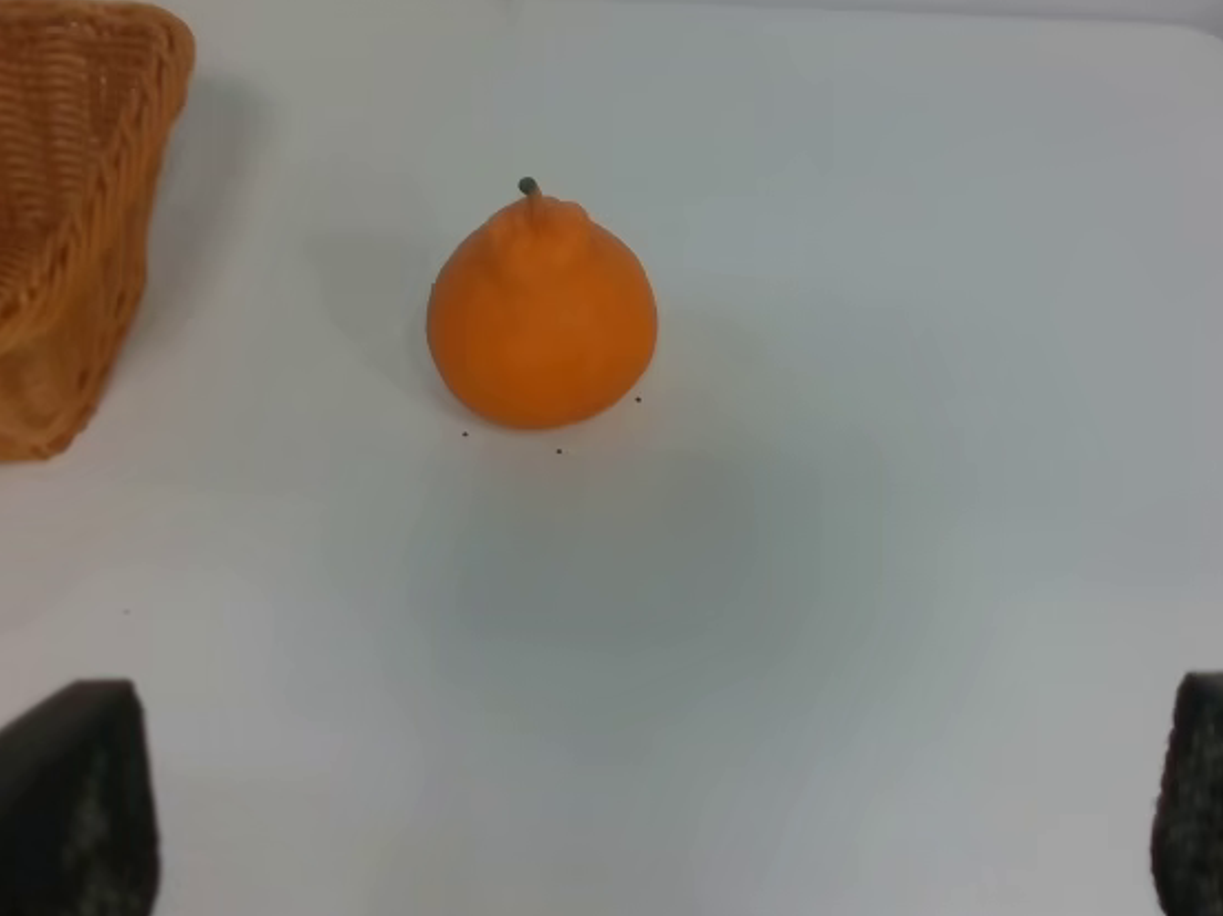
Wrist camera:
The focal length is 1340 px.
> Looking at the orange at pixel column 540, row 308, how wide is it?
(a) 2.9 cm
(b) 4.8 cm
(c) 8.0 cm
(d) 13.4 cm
c
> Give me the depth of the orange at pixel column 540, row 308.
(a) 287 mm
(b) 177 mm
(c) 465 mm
c
